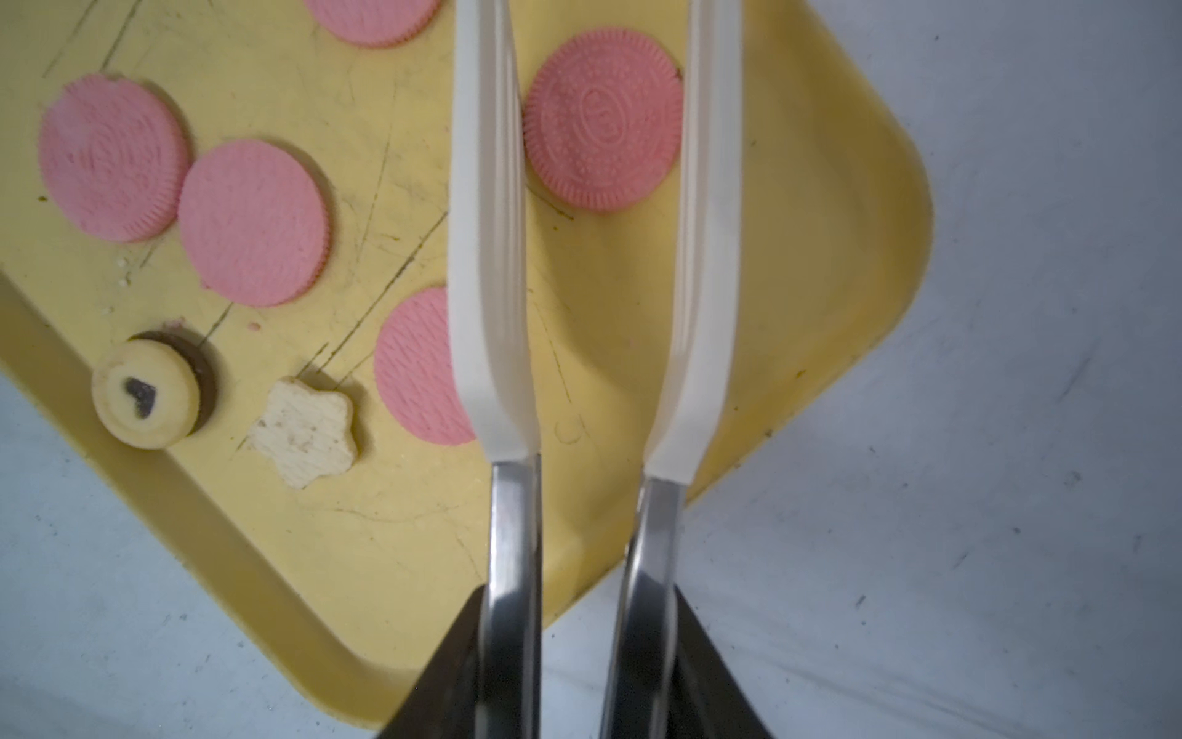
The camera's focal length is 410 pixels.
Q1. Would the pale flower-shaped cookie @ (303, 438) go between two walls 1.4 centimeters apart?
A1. no

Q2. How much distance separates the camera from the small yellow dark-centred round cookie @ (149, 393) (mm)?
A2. about 121 millimeters

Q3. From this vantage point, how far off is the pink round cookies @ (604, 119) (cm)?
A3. about 11.2 centimeters

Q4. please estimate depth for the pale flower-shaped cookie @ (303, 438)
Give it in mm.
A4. about 122 millimeters

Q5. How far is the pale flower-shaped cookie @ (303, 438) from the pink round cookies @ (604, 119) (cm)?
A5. about 12.1 centimeters

